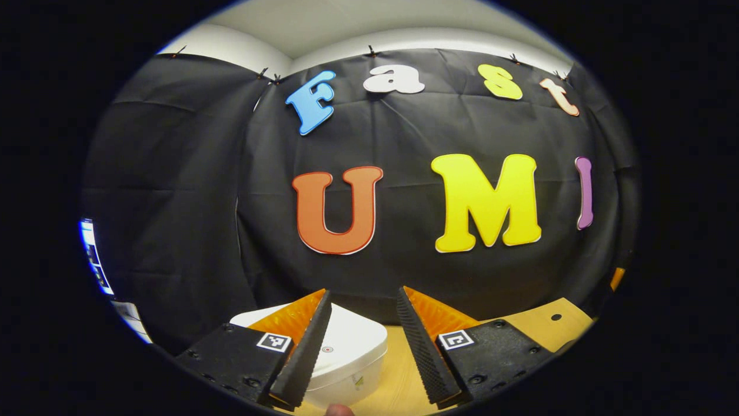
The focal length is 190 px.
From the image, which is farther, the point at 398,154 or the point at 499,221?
the point at 398,154

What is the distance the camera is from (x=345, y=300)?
53.5 cm

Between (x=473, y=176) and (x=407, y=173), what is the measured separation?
0.19 m

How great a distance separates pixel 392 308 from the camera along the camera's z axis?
500 mm

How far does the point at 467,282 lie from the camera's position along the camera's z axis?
1.462ft

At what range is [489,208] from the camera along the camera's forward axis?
43.6 cm

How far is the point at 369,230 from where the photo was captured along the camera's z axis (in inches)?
21.02

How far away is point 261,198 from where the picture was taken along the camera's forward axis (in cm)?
59.2

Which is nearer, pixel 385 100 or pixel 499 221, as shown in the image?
pixel 499 221

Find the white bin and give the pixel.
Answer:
(351, 348)

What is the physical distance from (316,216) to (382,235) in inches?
8.73

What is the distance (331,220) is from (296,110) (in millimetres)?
568

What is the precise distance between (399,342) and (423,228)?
406mm

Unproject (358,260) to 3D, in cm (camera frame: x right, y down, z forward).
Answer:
(-3.2, 17.5, 53.4)

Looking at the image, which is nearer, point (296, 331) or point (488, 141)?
point (296, 331)

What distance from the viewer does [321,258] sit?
0.56m

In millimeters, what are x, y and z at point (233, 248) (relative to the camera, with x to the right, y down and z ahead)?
(-515, 171, 564)

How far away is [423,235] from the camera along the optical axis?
1.607 ft
